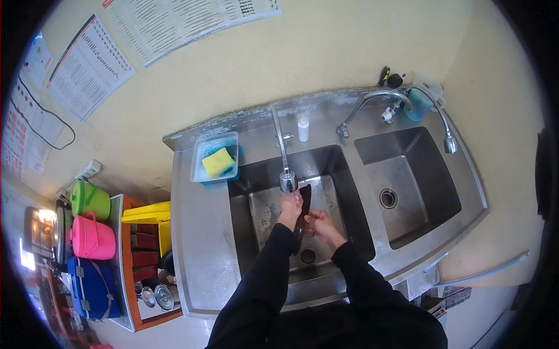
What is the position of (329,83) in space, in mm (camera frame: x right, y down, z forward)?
(206, -344, 603)

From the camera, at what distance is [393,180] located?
86.0cm

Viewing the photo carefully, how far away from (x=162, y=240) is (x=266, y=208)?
72.8 centimetres

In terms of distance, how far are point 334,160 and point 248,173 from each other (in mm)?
429

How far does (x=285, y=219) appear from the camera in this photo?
1.514ft

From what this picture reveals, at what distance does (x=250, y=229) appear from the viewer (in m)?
0.85

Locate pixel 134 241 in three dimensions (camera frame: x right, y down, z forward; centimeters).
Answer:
(-115.0, 55.4, 105.0)

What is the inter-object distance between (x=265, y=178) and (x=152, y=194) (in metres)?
0.87

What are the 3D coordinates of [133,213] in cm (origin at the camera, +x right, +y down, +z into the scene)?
(-66.2, 18.6, 62.9)

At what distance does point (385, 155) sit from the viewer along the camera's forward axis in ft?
2.91

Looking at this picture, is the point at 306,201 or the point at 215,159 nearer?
the point at 306,201

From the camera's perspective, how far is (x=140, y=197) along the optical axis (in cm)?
111.0

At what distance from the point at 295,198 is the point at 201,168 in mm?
380

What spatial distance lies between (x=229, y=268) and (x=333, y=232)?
0.36 m

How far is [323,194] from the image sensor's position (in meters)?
0.91

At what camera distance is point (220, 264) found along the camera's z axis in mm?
548

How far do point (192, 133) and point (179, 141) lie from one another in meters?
0.08

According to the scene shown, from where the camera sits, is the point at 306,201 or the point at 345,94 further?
the point at 345,94

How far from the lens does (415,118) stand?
2.095 ft

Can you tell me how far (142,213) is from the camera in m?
0.63
